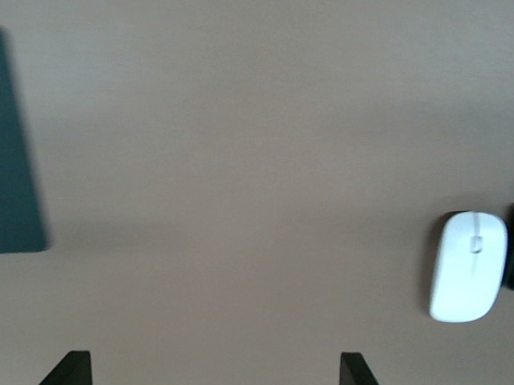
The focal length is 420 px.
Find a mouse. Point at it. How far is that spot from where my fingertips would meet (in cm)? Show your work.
Where the fingertips would meet: at (215, 375), depth ~ 16.4 cm
Mouse: at (469, 268), depth ~ 38.4 cm
Ahead = object depth - fingertip depth = 38.4 - 16.4 = 22.0 cm
Right of the fingertips ~ 21.9 cm
Down from the fingertips ~ -1.4 cm
Straight-line distance = sqrt(ahead**2 + right**2 + down**2) = sqrt(22.0**2 + 21.9**2 + (-1.4)**2) = 31.1 cm
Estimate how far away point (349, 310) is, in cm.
42.5
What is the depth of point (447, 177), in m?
0.384
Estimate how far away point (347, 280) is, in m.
0.415
